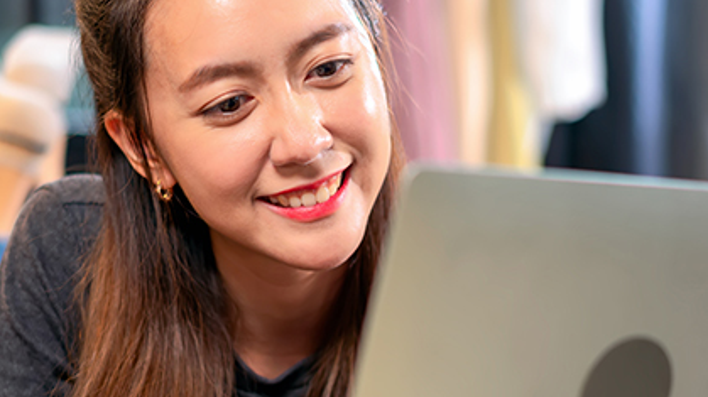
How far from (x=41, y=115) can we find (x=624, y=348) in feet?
4.20

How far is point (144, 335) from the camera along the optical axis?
1.08 m

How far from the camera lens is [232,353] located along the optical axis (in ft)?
3.70

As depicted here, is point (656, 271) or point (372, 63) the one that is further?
point (372, 63)

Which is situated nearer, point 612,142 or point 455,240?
point 455,240

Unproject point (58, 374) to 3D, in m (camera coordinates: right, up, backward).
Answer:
(-0.25, -0.15, -1.11)

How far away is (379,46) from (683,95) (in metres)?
1.27

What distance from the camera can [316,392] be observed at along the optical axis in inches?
44.6

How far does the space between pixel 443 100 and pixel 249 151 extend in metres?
1.34

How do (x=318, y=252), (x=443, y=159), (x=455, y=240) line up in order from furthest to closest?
(x=443, y=159) → (x=318, y=252) → (x=455, y=240)

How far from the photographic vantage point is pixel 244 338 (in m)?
1.16

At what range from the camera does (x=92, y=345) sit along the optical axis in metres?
1.08

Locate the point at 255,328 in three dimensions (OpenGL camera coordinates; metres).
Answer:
(-0.09, -0.11, -1.16)

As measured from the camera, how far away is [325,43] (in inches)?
39.3

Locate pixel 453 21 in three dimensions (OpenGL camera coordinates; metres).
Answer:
(0.18, 0.31, -2.31)

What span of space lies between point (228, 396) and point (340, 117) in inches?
10.3

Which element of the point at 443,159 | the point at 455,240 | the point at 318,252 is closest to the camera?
the point at 455,240

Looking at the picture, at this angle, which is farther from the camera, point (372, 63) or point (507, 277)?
point (372, 63)

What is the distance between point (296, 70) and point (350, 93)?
5 cm

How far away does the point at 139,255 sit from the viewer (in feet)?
3.68

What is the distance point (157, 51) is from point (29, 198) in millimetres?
279

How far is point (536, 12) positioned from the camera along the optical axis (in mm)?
2308

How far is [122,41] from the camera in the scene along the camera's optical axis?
1088mm
